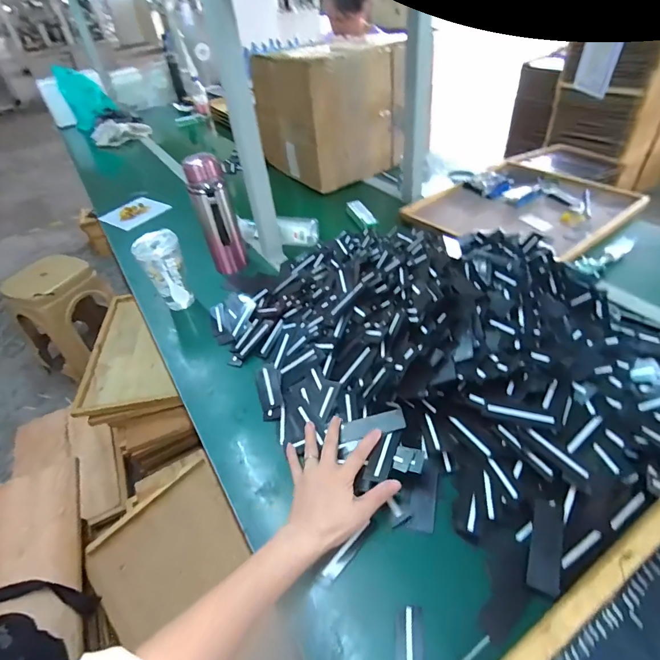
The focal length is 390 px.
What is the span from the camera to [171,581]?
81.3 cm

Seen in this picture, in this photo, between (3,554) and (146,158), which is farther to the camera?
(146,158)

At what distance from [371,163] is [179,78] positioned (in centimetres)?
159.1

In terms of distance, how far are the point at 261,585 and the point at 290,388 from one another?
0.940 ft

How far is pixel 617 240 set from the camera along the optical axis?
2.808ft

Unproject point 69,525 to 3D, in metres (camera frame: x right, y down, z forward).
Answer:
(-0.529, 0.397, 0.796)

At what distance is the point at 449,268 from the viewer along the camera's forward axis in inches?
26.79

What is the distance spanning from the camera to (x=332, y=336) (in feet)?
2.169

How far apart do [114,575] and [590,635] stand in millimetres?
849

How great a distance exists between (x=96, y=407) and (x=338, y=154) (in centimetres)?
96.0

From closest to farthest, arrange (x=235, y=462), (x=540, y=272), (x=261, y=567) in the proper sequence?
1. (x=261, y=567)
2. (x=235, y=462)
3. (x=540, y=272)

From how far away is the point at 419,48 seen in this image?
2.822 feet

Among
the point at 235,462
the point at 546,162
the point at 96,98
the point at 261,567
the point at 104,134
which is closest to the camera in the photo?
the point at 261,567

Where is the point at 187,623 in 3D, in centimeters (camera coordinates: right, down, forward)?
(-13.5, 27.7, 37.0)

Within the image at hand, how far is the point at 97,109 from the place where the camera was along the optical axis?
1.963 meters

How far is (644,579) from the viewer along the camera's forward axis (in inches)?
13.39

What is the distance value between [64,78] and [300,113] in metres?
1.591

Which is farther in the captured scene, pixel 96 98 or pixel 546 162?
pixel 546 162

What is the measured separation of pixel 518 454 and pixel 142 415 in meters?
0.933

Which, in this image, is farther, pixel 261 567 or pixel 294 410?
pixel 294 410

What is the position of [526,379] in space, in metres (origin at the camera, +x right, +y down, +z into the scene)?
(0.272, 0.068, 0.544)

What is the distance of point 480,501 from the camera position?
46.9cm

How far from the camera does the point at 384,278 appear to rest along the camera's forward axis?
70.5cm
